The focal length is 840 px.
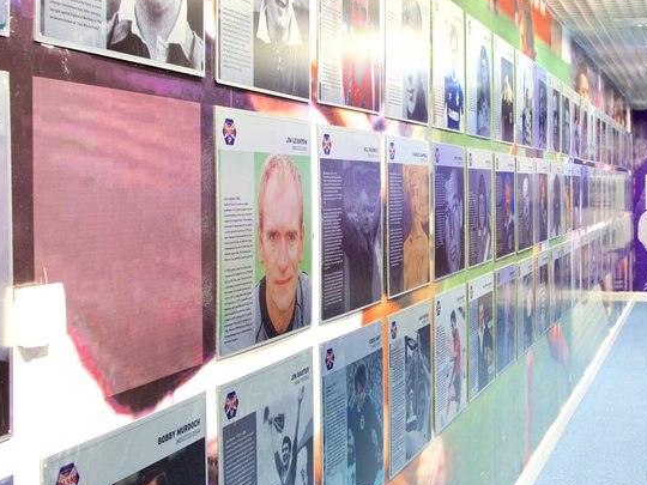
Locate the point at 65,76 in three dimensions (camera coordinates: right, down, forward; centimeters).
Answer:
(-31, -20, 106)

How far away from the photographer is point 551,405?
4503 millimetres

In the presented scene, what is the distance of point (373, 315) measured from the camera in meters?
2.09

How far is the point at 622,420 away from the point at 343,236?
12.1 feet

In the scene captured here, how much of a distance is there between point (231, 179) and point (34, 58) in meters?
0.46

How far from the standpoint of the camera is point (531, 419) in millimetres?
3977

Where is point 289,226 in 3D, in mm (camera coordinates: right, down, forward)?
(-63, -30, 1632)

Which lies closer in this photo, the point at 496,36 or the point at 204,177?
the point at 204,177

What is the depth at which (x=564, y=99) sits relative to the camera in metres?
4.78

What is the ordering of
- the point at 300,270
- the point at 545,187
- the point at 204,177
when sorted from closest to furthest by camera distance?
the point at 204,177
the point at 300,270
the point at 545,187

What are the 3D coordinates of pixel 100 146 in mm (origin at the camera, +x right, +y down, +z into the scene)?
(-281, -122, 1113)

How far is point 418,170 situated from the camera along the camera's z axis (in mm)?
2388

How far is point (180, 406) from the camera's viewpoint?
4.29ft

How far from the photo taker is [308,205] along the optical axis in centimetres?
171

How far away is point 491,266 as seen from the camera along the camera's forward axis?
318cm

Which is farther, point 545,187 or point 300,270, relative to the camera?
point 545,187

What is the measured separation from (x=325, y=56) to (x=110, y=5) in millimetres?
711

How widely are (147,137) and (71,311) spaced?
0.27m

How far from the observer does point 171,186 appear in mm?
1263

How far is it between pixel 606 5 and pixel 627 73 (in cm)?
274

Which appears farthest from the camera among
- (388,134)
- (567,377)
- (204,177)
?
(567,377)

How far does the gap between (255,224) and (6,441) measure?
61 cm

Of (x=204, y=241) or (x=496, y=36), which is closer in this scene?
(x=204, y=241)
